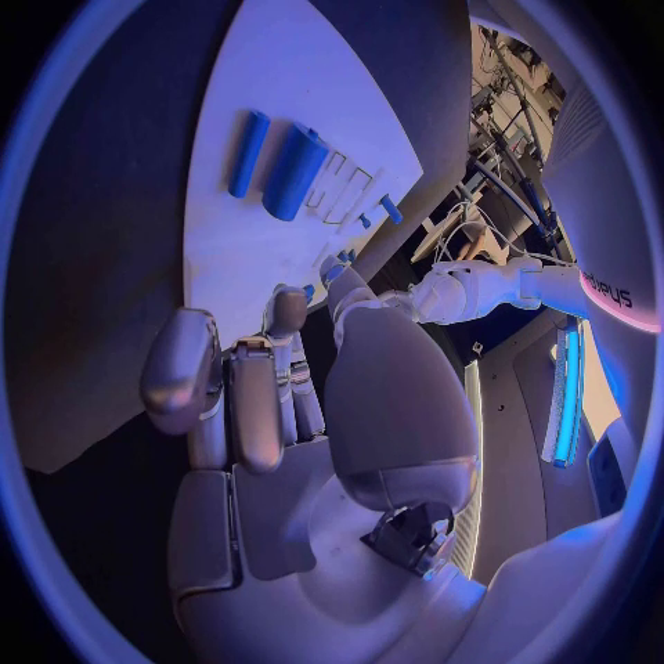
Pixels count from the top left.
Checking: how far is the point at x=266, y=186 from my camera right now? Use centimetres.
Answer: 13.5
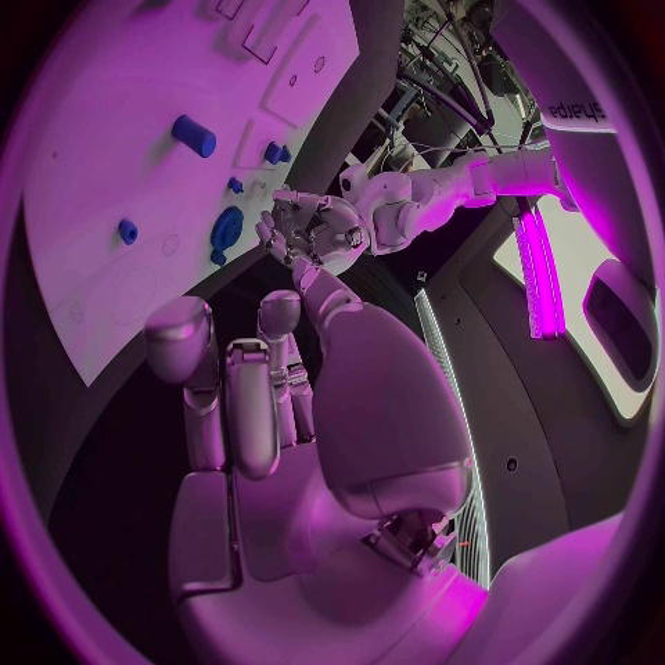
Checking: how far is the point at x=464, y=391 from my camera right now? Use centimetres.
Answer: 140.0
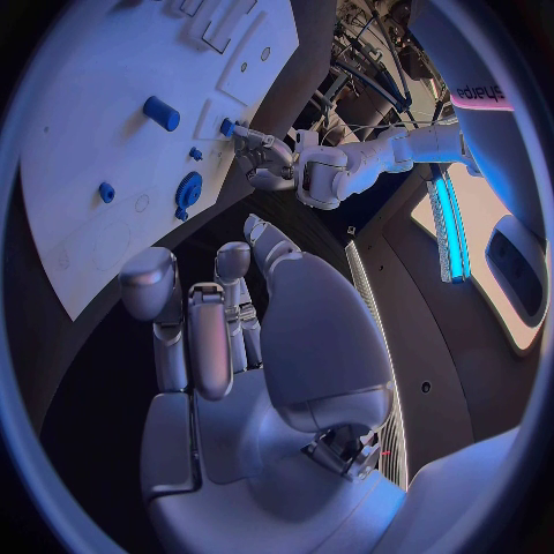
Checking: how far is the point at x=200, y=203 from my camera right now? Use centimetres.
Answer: 34.8
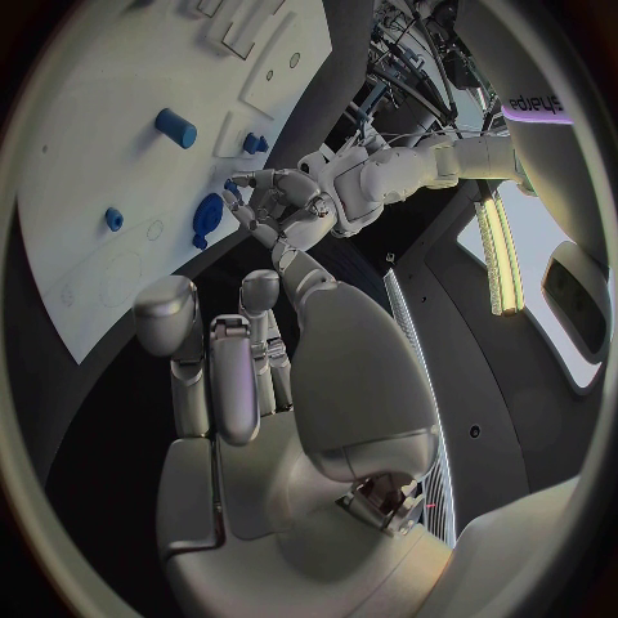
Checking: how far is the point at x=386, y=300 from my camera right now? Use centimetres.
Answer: 238.5
